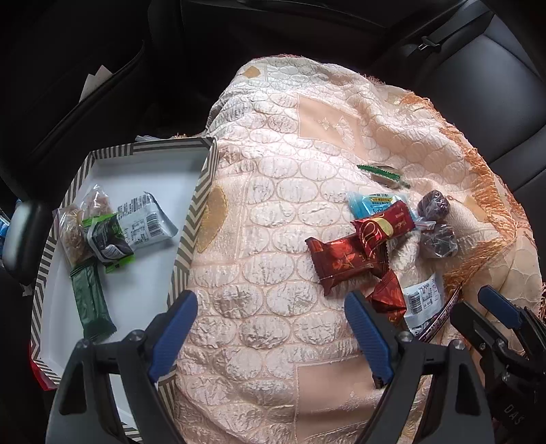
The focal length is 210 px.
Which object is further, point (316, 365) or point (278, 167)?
point (278, 167)

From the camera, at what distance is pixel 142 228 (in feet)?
0.602

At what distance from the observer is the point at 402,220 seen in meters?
0.182

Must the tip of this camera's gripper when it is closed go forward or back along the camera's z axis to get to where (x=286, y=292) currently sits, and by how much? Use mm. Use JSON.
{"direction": "forward", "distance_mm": 43}

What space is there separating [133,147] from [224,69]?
0.488m

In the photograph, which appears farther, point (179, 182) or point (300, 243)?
point (179, 182)

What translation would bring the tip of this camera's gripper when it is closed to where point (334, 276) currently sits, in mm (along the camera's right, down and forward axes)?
(53, 0, 34)

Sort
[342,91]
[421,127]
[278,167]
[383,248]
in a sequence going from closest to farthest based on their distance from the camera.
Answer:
1. [383,248]
2. [278,167]
3. [421,127]
4. [342,91]

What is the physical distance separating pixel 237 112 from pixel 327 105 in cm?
16.4

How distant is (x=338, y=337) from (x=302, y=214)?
0.398ft

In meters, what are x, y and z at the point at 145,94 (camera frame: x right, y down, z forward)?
(-0.342, -0.385, 0.403)

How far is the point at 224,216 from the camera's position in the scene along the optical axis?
8.00 inches

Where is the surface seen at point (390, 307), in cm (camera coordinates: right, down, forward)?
(9.6, 5.8, 14.0)

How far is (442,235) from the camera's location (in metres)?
0.164

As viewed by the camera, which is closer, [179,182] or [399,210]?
[399,210]

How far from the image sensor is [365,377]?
143mm

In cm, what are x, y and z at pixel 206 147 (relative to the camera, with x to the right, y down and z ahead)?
(-7.4, -10.3, 22.4)

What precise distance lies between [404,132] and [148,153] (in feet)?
1.261

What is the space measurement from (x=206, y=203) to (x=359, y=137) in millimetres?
299

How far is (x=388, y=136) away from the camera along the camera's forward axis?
287 mm

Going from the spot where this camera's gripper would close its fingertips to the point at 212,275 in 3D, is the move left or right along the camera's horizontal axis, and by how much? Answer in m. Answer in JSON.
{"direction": "left", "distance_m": 0.051}

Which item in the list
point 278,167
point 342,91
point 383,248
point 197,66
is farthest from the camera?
point 197,66

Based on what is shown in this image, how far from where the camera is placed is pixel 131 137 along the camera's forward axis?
0.407 metres

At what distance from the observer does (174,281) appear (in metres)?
0.152

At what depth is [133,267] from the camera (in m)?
0.187

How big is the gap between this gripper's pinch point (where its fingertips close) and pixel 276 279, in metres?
0.047

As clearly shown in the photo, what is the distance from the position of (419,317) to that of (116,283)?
12.35 inches
